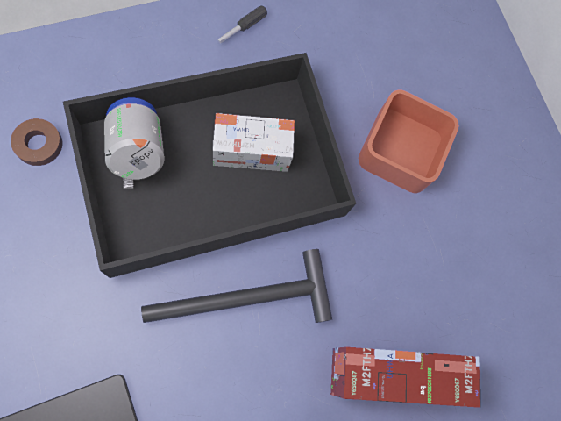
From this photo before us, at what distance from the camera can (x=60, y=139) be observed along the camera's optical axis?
0.874 m

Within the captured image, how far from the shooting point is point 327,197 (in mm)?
911

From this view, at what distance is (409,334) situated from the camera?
87.1 centimetres

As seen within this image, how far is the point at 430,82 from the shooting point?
99.2cm

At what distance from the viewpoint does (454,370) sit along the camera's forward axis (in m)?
0.769

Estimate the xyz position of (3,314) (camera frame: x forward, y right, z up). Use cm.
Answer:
(81.4, -39.9, -15.0)

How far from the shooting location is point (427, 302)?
34.93 inches

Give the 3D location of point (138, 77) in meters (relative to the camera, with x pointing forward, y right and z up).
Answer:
(0.932, -0.235, 0.221)

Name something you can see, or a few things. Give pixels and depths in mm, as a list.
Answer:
- hammer [252,296]: 834 mm
- screwdriver [246,22]: 960 mm
- box [252,142]: 848 mm

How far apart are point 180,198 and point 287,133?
7.76 inches

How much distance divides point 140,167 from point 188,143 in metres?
0.122

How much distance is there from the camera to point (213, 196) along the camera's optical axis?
2.920 ft

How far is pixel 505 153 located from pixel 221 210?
505mm

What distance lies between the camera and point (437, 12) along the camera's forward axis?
40.61 inches

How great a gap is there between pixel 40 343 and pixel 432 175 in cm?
64.4
